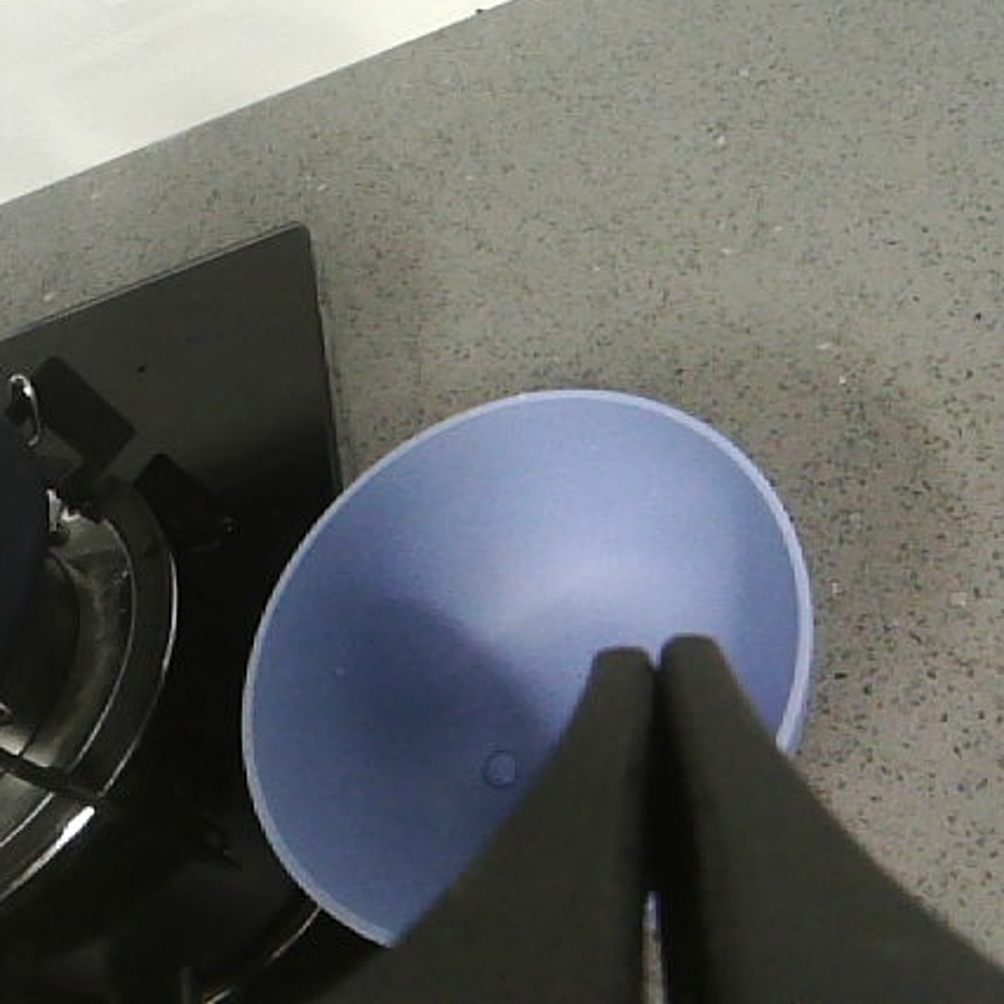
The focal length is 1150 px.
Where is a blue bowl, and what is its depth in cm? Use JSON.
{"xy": [544, 532], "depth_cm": 36.8}
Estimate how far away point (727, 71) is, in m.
0.50
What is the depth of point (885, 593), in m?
0.35
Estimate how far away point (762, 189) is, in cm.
45.9
